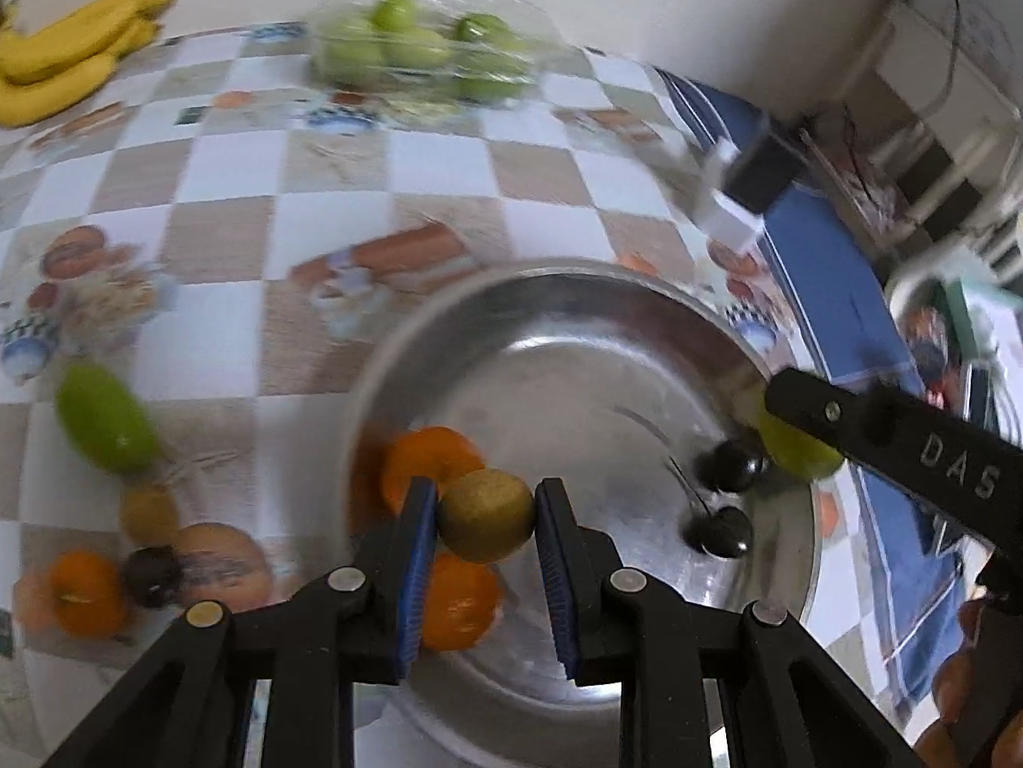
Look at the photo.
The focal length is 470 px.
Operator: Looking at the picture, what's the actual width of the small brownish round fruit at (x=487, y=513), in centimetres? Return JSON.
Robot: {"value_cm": 2.5}
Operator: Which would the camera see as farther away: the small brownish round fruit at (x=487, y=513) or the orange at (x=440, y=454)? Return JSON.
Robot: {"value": "orange"}
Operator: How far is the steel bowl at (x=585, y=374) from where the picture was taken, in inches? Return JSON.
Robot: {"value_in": 9.1}
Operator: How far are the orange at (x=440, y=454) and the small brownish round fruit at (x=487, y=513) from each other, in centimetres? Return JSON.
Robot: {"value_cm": 5.9}
